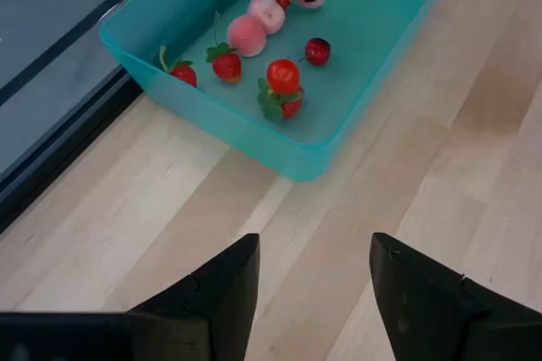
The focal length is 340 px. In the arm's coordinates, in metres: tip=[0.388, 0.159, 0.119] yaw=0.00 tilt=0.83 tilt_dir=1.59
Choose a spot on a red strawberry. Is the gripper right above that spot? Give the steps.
Red strawberry: at (221, 57)
Where the gripper would land: (305, 310)
Error right in the picture ≈ -0.067 m
Error up in the picture ≈ 0.198 m
Picture right, in the arm's axes = (cos(yaw), sin(yaw)) = (cos(0.00), sin(0.00)) = (1.000, 0.000)
Picture up, in the arm's axes = (-sin(yaw), cos(yaw)) = (0.000, 1.000)
Move = error right × picture right + error up × picture up = -0.067 × (1.000, 0.000) + 0.198 × (0.000, 1.000) = (-0.067, 0.198) m
New position = tip + move = (0.388, 0.159) + (-0.067, 0.198) = (0.321, 0.357) m
Length of the move = √((-0.067)² + 0.198²) = 0.209 m
Lined up (within 0.02 m)? 0.209 ≥ 0.02, so no
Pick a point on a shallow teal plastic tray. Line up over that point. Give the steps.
Shallow teal plastic tray: at (368, 27)
Where the gripper would land: (305, 310)
Error right in the picture ≈ 0.065 m
Error up in the picture ≈ 0.253 m
Picture right, in the arm's axes = (cos(yaw), sin(yaw)) = (cos(0.00), sin(0.00)) = (1.000, 0.000)
Picture up, in the arm's axes = (-sin(yaw), cos(yaw)) = (0.000, 1.000)
Move = error right × picture right + error up × picture up = 0.065 × (1.000, 0.000) + 0.253 × (0.000, 1.000) = (0.065, 0.253) m
New position = tip + move = (0.388, 0.159) + (0.065, 0.253) = (0.453, 0.412) m
Length of the move = √(0.065² + 0.253²) = 0.261 m
Lined up before the move (within 0.02 m)? 0.261 ≥ 0.02, so no
